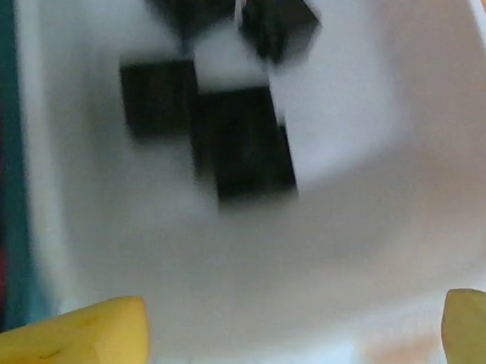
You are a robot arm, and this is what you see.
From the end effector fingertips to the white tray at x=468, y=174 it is 113 mm.
